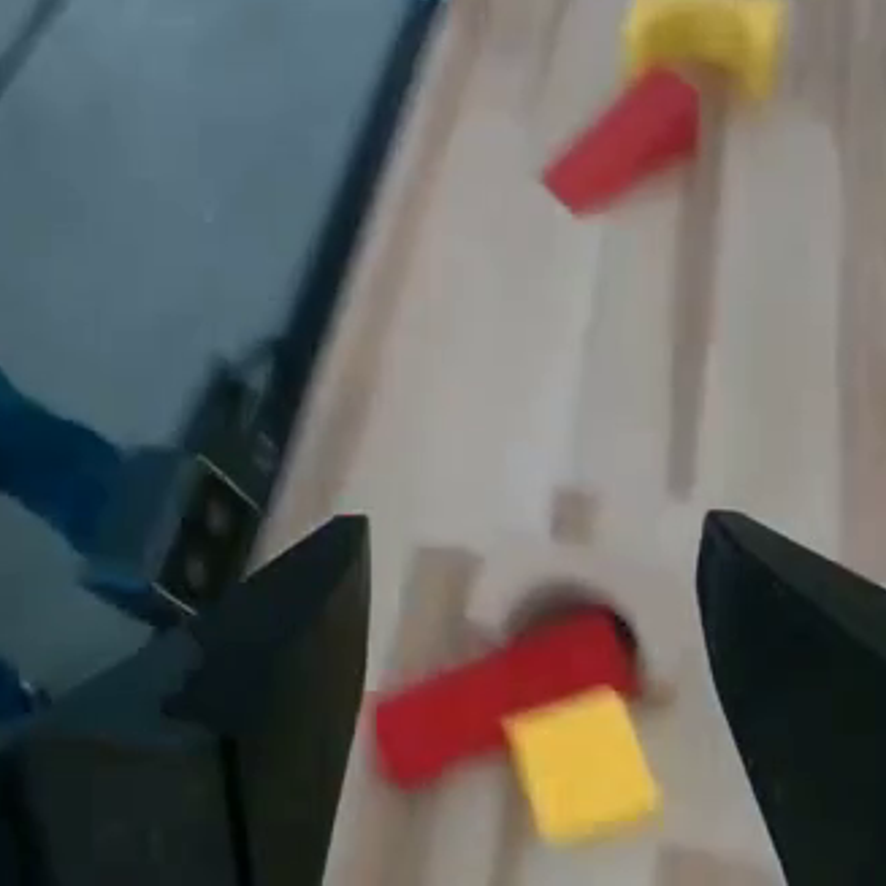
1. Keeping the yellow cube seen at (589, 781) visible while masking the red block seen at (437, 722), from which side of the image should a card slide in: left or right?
left
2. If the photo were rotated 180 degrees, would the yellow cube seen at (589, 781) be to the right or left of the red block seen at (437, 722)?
left
